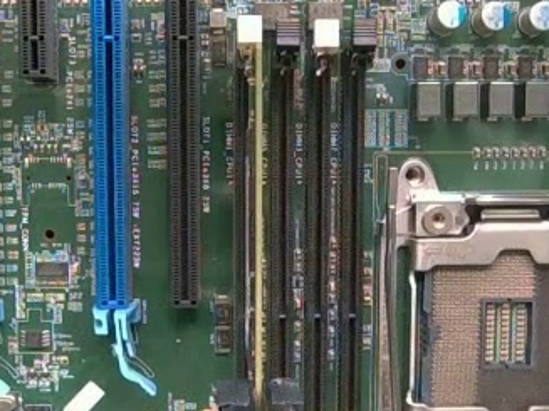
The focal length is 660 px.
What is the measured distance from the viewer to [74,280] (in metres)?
0.19

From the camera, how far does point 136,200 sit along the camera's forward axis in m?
0.19

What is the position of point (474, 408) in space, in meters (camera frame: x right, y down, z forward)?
(0.059, 0.061, 0.203)

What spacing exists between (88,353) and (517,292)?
0.13m

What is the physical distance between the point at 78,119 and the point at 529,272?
0.14 metres

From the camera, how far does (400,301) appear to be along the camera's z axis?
20.0cm

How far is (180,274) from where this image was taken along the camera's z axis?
19.0 centimetres

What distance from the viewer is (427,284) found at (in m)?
0.20

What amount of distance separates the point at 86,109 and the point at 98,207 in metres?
0.03

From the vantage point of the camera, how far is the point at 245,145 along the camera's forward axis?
7.58 inches

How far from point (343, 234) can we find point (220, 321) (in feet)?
0.15

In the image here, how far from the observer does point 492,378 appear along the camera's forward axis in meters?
0.20

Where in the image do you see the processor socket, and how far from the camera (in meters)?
[509, 324], 0.203 meters

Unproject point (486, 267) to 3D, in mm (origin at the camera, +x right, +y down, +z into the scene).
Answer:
(62, 18, 200)

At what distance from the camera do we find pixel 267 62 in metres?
0.19

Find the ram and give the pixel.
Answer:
(261, 207)
